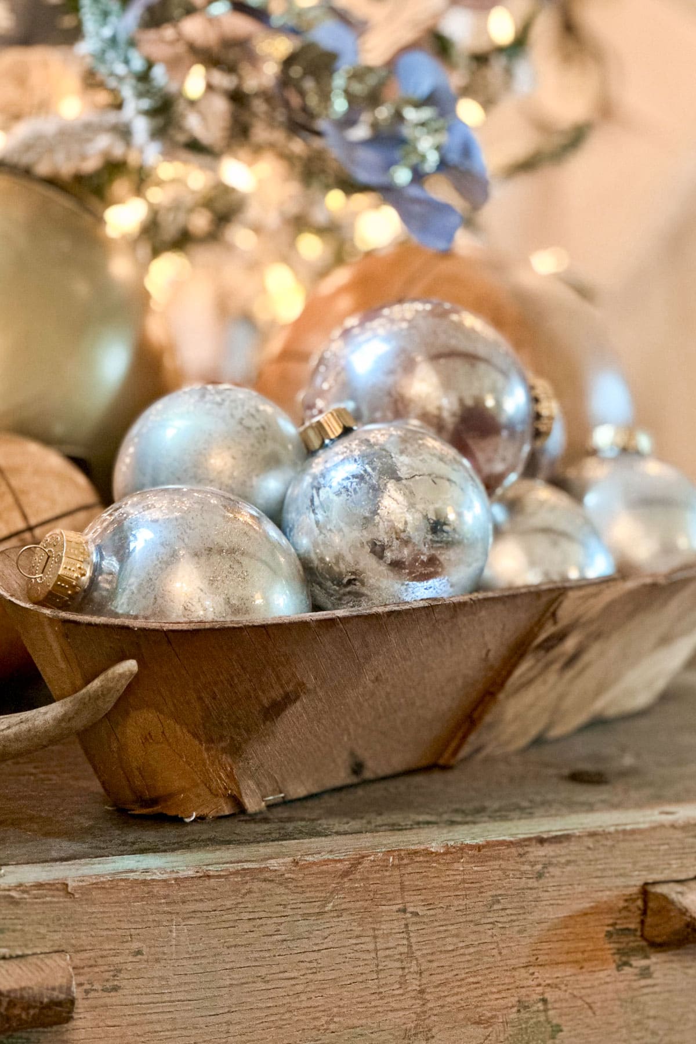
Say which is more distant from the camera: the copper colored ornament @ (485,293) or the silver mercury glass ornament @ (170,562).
copper colored ornament

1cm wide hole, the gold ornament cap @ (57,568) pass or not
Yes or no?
No

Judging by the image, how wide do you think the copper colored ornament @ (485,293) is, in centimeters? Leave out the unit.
13.4

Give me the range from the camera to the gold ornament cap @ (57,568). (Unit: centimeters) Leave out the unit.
39.1

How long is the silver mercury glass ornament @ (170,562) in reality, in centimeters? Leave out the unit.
7.9

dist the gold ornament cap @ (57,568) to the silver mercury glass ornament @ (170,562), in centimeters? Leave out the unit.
3.1

